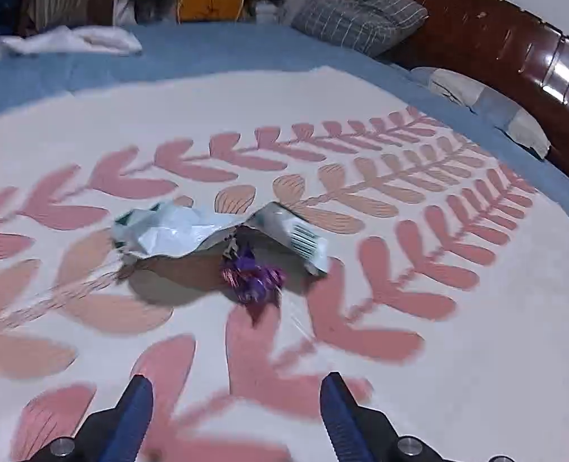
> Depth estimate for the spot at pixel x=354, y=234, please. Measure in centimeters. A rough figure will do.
35
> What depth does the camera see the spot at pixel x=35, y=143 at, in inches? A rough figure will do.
15
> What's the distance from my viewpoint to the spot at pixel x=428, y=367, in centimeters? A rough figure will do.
24
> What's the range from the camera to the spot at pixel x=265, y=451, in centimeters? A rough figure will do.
17
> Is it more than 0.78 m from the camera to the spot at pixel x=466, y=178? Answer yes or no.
no
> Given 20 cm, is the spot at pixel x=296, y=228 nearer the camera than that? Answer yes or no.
no
